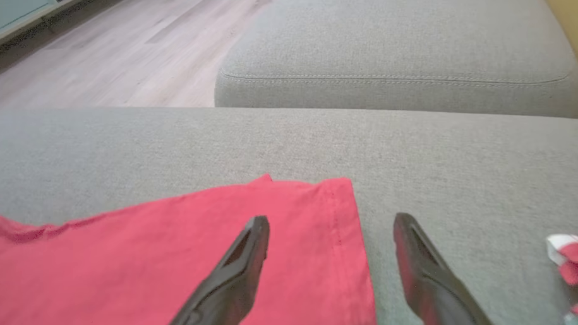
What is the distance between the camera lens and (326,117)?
1.059ft

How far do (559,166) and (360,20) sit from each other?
37.3cm

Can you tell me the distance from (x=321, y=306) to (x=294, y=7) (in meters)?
0.568

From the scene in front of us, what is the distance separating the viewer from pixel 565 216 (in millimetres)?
175

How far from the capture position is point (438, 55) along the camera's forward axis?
0.408 m

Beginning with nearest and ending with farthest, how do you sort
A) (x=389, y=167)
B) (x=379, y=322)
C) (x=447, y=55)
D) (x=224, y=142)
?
(x=379, y=322), (x=389, y=167), (x=224, y=142), (x=447, y=55)

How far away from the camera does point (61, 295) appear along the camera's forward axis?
0.551ft

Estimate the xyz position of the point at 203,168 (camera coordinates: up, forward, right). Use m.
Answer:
(-0.005, 0.273, -0.071)

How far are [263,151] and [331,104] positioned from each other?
205 millimetres

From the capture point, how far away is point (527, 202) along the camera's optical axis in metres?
0.188

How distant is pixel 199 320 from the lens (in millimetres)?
69

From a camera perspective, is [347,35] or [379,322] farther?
[347,35]

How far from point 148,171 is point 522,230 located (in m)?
0.289

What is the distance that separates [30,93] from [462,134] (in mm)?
1874

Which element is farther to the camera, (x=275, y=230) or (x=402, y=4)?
(x=402, y=4)

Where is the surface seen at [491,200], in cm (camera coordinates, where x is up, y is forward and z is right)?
(-2.5, 19.4, 13.7)

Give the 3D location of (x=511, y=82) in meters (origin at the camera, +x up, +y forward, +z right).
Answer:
(0.101, 0.368, 0.276)

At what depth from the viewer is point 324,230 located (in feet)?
0.541

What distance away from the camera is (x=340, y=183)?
0.588 ft

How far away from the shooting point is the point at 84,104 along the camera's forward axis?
135.7 cm

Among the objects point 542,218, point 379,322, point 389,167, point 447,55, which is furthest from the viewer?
point 447,55

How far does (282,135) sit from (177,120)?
13.5 cm

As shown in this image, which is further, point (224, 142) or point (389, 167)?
point (224, 142)
